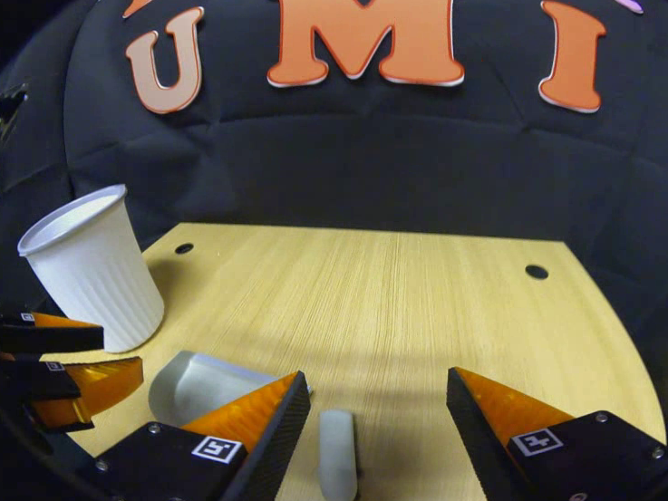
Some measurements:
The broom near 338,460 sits 19 cm from the camera.
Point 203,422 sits 9 cm from the camera.
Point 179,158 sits 62 cm from the camera.
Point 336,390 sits 30 cm from the camera.
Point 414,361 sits 33 cm from the camera.
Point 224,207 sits 69 cm from the camera.
